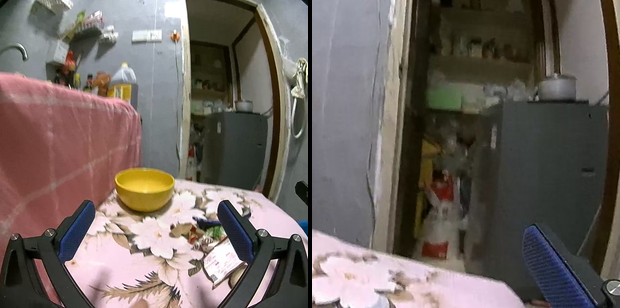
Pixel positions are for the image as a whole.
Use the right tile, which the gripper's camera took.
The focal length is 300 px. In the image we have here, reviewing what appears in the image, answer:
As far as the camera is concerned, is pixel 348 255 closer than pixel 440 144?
Yes

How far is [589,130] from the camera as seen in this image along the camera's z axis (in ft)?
3.846

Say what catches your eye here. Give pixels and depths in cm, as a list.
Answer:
- open doorway (495, 57): 203.7 cm
- grey cabinet (548, 183): 114.5 cm

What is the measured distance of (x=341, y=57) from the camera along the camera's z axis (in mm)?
709

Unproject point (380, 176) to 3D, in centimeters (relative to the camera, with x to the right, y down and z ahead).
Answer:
(-21.7, 6.0, 73.7)

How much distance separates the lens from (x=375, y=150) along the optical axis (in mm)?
732

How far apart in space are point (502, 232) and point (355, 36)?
2.860 ft

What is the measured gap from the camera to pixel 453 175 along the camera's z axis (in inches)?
65.81

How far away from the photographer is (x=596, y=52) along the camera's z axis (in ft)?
4.244

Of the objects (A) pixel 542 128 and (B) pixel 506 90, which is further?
(B) pixel 506 90

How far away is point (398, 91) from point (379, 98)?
0.173ft

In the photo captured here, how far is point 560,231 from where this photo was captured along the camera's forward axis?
1.159 metres

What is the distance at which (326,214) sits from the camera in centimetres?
71.9

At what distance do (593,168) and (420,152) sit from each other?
900 mm

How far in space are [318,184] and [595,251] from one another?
0.896 m

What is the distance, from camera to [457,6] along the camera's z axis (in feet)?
6.561

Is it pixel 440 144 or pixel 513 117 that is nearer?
pixel 513 117

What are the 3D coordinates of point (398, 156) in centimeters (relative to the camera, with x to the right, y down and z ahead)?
(-17.9, 0.7, 76.9)
